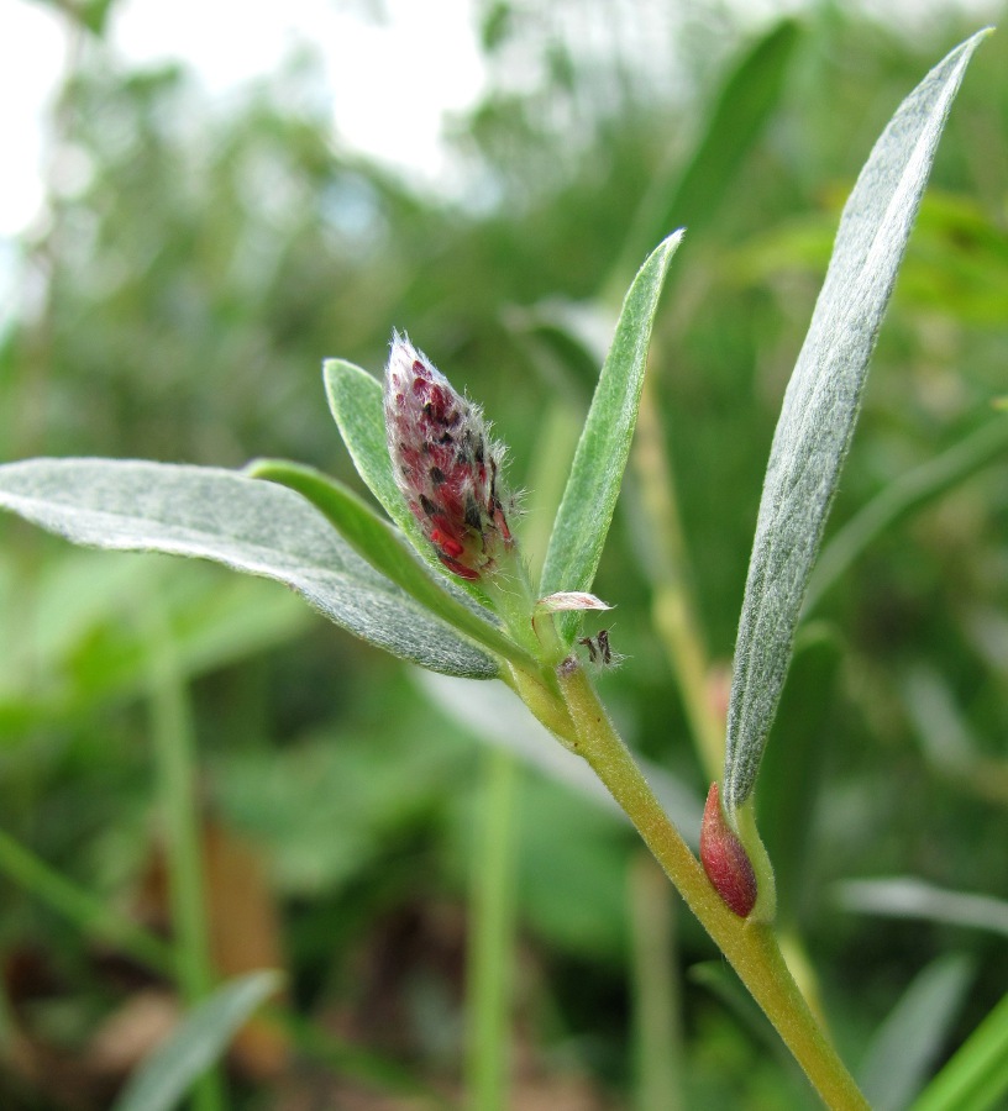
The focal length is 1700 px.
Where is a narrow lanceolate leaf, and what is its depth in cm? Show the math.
Pixel: (829, 409)
Edges: (730, 810), (971, 38)
Size in pixels = √((971 - 730)² + (810 - 38)²) = 809 px
Physical size ≈ 3.0 cm
Depth = focal length × physical size / size in pixels = 1700 × 3.0 / 809 = 6.3 cm
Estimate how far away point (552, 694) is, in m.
0.065
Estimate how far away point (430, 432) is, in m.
0.064
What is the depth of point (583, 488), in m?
0.070
